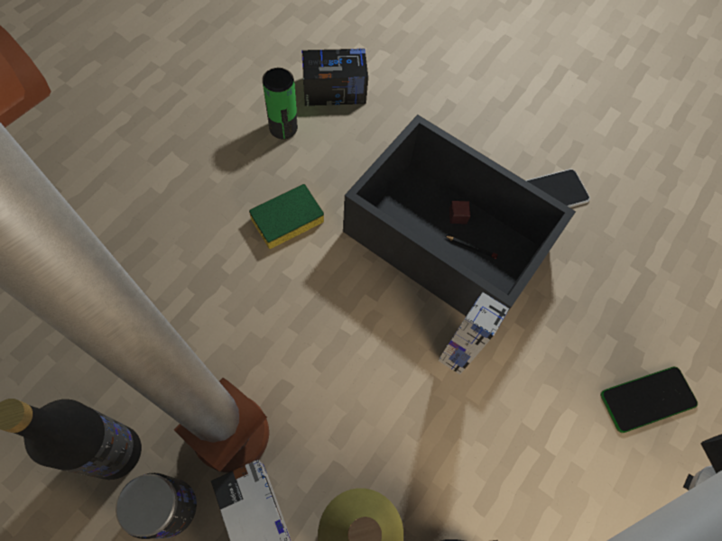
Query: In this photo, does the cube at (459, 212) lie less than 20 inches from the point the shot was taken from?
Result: No
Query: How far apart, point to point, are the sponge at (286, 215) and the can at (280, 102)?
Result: Approx. 7.6 inches
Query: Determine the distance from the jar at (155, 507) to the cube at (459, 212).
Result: Approx. 25.1 inches
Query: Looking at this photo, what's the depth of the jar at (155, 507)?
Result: Approx. 27.1 inches
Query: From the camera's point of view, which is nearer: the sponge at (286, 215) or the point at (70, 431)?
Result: The point at (70, 431)
